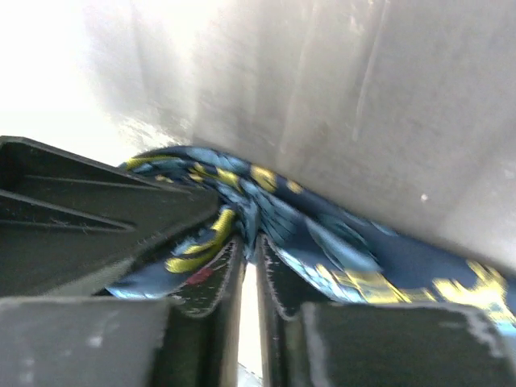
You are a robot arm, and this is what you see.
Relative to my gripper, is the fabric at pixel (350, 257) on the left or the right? Right
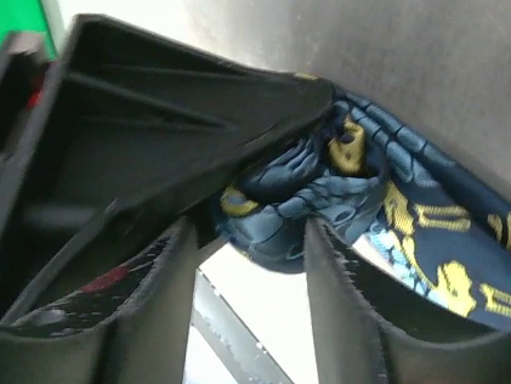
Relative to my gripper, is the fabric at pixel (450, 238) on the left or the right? Right
